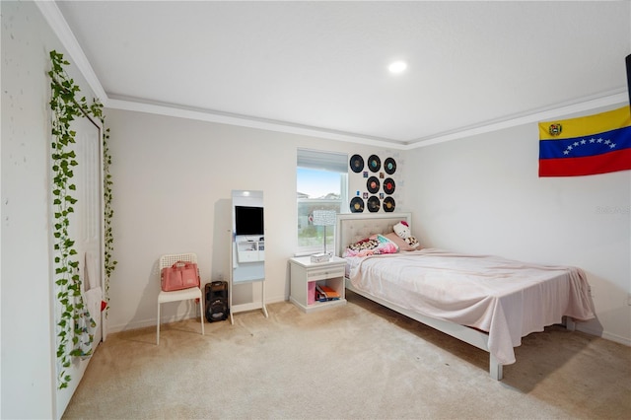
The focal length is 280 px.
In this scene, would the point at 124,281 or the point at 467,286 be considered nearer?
the point at 467,286

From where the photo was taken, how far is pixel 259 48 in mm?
2096

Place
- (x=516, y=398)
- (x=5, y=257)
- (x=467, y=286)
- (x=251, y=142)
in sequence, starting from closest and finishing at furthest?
(x=5, y=257)
(x=516, y=398)
(x=467, y=286)
(x=251, y=142)

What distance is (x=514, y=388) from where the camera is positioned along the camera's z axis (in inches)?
83.2

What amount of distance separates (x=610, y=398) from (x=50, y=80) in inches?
167

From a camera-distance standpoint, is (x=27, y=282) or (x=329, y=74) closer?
(x=27, y=282)

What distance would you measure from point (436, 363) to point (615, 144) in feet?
9.30

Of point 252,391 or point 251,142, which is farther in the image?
point 251,142

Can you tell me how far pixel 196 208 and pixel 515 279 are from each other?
3451 mm

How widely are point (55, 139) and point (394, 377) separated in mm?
2875

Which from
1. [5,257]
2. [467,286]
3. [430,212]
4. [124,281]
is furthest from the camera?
[430,212]

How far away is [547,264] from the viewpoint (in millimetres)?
3344

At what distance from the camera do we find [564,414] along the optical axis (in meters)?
1.85

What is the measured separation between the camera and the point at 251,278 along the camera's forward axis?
337 cm

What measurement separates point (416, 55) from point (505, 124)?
7.53 feet

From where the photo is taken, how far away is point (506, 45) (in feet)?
6.71

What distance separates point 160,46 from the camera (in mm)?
2080

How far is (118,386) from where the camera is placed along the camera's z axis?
2.12m

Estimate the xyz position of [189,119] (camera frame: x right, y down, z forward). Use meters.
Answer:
(-1.49, -1.07, 3.36)

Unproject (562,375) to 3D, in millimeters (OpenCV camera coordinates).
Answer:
(1991, 1331, 2293)

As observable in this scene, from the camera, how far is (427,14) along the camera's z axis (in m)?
1.71

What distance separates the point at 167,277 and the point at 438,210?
13.1 feet

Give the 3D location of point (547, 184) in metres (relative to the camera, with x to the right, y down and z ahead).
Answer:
(2.74, -0.30, 3.36)
